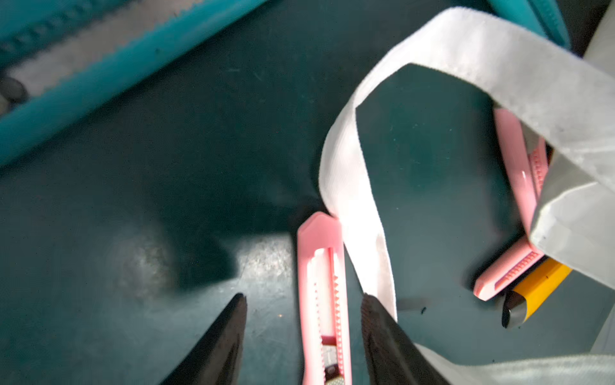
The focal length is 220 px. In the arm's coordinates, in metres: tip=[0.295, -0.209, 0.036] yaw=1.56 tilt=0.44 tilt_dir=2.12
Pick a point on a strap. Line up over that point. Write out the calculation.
Strap: at (353, 186)
Spot straight below the gripper: (288, 275)
Offset right in the picture ≈ 0.035 m
Offset up in the picture ≈ 0.044 m
Picture right, in the arm's axes = (cos(yaw), sin(yaw)) = (cos(1.56), sin(1.56)) = (0.011, 1.000)
Picture up, in the arm's axes = (-sin(yaw), cos(yaw)) = (-1.000, 0.011)
Move = offset right × picture right + offset up × picture up = 0.035 × (0.011, 1.000) + 0.044 × (-1.000, 0.011) = (-0.044, 0.035) m
Target = tip + move = (0.295, -0.209) + (-0.044, 0.035) = (0.251, -0.174) m
Distance to move = √((-0.044)² + 0.035²) = 0.056 m
Already lined up (within 0.02 m)? 0.056 ≥ 0.02, so no
